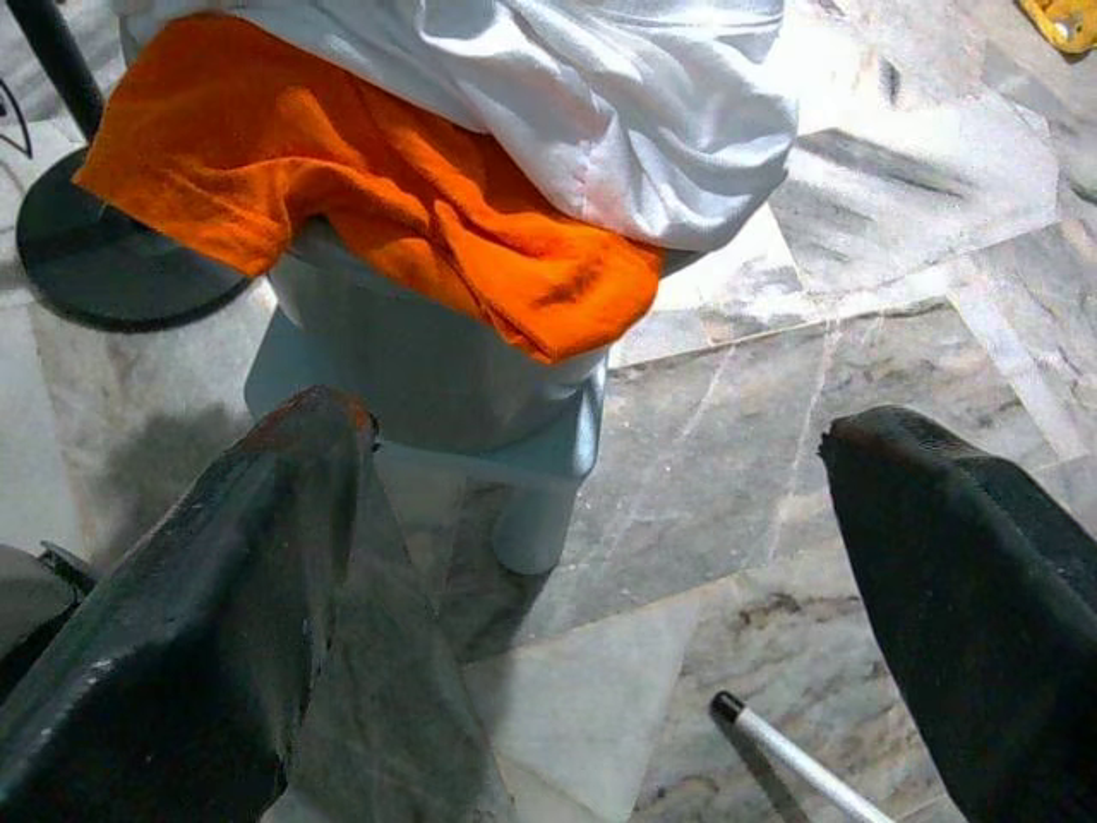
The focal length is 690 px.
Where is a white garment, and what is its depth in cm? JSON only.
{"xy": [645, 112], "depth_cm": 26.5}
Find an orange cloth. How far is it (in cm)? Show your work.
Location: (233, 138)
Edge pixels: (119, 88), (626, 327)
Apparent size = sqrt((626 - 119)^2 + (327 - 88)^2) = 561 px
Real size ≈ 20.2 cm
Depth = focal length * real size / apparent size = 690 * 20.2 / 561 = 24.8 cm
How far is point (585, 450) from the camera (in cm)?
58.6
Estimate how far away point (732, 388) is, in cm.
95.0
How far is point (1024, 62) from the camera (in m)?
1.38
